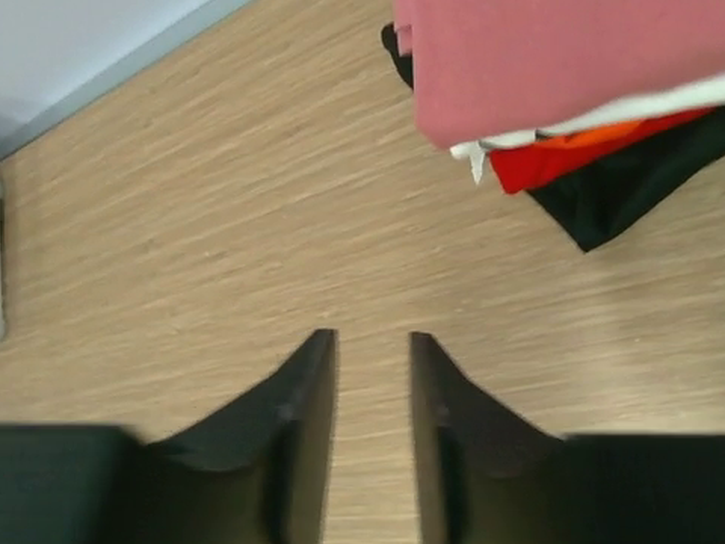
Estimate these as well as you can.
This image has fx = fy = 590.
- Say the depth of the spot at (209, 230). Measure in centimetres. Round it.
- about 49 cm
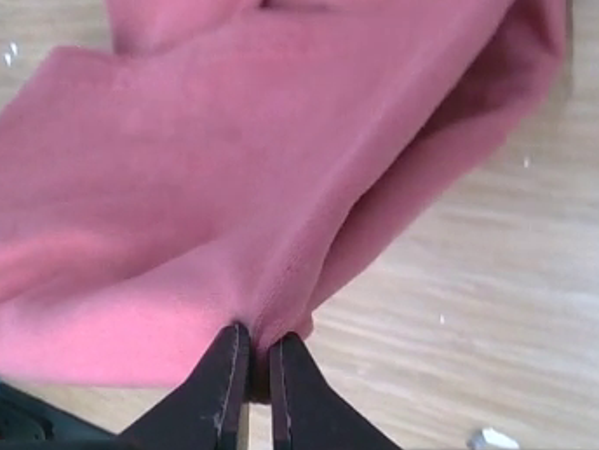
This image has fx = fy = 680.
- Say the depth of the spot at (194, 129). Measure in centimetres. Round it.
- about 31 cm
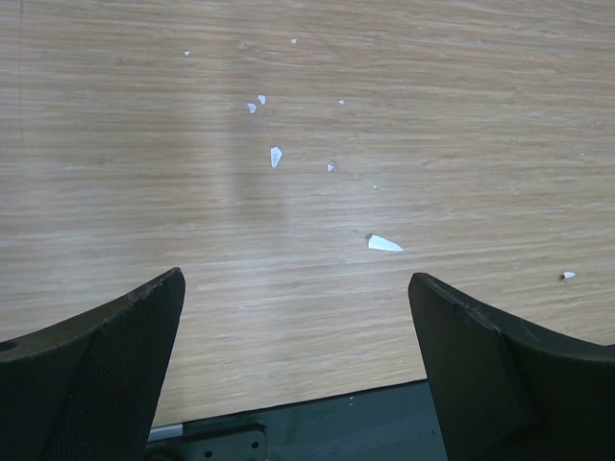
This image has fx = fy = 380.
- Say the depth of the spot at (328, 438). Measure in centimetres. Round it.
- about 36 cm
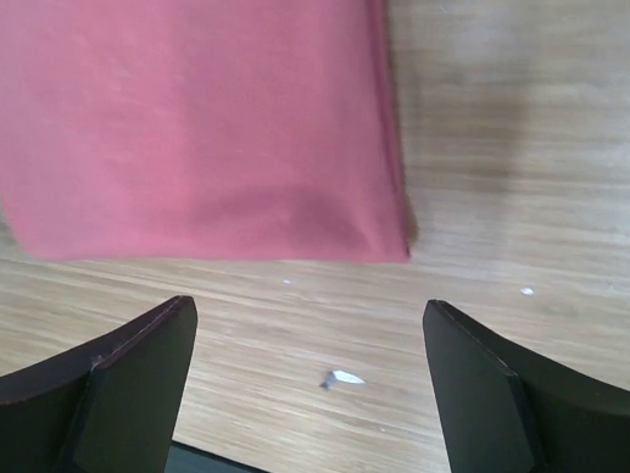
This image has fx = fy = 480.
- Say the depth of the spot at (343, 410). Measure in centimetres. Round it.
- about 26 cm
